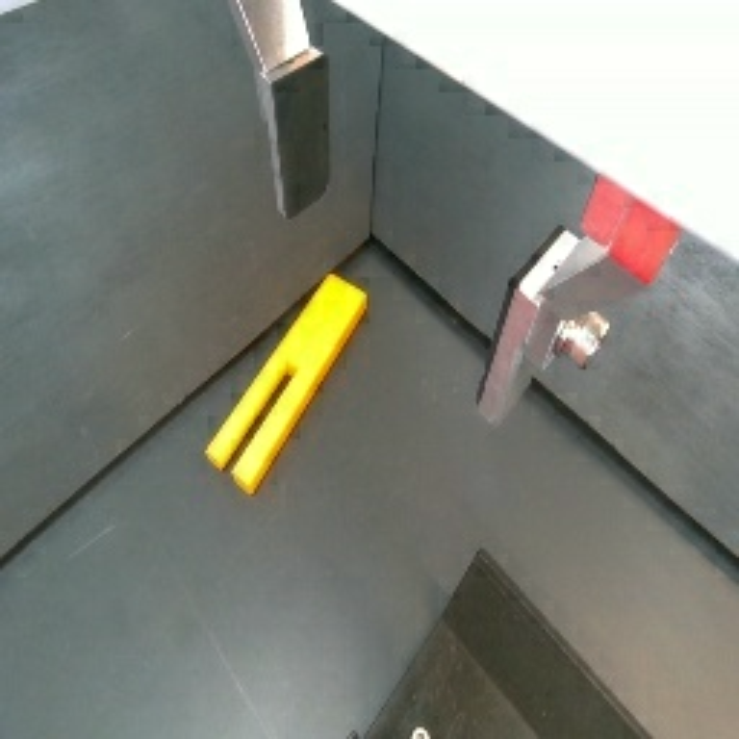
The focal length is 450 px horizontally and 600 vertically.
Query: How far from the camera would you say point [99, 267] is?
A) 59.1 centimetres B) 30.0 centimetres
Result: B
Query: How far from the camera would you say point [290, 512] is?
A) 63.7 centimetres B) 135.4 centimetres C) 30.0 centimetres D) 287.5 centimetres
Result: C
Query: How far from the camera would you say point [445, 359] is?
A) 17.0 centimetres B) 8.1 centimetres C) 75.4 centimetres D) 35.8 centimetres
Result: D
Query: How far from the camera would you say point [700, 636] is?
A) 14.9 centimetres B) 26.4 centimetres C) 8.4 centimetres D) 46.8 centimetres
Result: B
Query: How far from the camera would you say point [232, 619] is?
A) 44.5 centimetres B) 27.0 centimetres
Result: B
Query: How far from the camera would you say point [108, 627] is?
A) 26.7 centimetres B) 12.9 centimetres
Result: A
